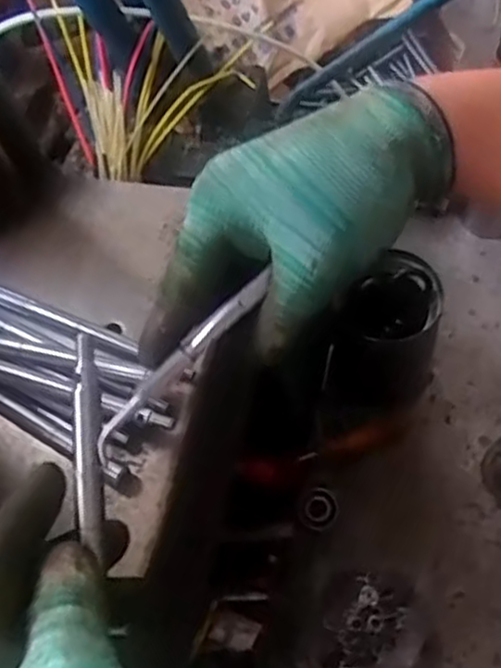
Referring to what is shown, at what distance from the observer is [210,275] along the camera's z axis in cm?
31.8

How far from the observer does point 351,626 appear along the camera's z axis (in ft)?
2.42

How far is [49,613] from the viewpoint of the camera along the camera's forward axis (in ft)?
0.87

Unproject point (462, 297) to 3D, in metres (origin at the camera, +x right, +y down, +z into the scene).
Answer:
(0.276, -0.047, 0.924)

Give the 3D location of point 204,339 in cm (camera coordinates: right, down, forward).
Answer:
(-1.9, 0.2, 31.6)

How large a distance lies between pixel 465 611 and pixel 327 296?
22.27 inches

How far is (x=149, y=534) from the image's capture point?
1.290 ft

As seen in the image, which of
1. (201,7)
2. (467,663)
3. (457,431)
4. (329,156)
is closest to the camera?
(329,156)

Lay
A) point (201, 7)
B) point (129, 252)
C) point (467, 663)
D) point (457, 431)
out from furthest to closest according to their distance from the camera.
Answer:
1. point (201, 7)
2. point (457, 431)
3. point (467, 663)
4. point (129, 252)

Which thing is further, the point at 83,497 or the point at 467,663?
the point at 467,663

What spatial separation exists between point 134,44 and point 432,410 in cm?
52.6

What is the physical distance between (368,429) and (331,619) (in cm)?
20.4

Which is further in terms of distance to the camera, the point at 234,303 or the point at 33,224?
the point at 33,224

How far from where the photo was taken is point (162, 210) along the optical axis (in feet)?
1.65

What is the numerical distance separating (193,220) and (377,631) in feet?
1.81

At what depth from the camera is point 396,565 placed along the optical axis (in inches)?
29.73

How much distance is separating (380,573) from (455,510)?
11.9 cm

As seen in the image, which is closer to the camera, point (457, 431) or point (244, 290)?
point (244, 290)

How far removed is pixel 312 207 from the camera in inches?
11.72

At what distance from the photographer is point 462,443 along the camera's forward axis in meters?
0.85

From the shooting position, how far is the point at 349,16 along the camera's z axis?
0.97 meters

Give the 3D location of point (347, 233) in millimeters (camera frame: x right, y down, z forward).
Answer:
(41, -42, 300)

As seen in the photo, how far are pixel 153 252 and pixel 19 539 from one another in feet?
0.77
